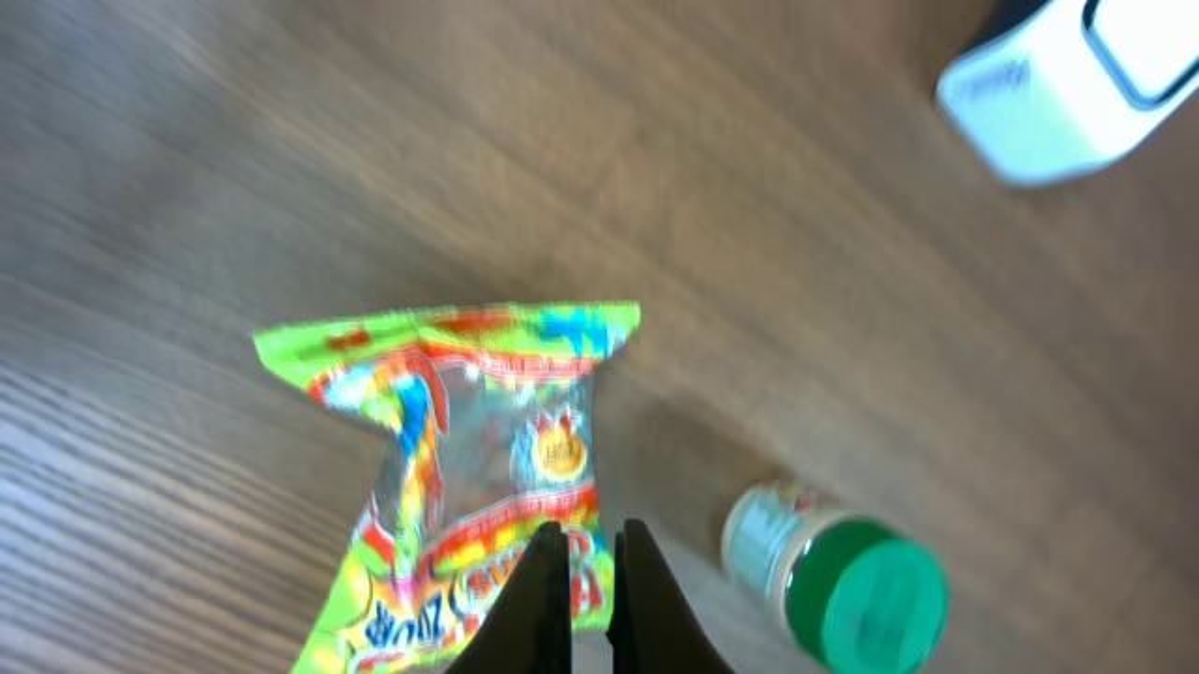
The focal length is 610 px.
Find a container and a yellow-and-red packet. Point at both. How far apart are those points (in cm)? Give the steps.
Container: at (847, 583), depth ~ 24.1 cm
Yellow-and-red packet: at (469, 377), depth ~ 24.7 cm
Difference across the image ~ 17.2 cm
Depth difference = 24.7 - 24.1 = 0.6 cm
Distance = sqrt(difference across the image**2 + depth difference**2) = sqrt(17.2**2 + 0.6**2) = 17.2 cm
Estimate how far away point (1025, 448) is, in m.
0.381
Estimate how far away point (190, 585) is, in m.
0.243
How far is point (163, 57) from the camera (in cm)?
22.6
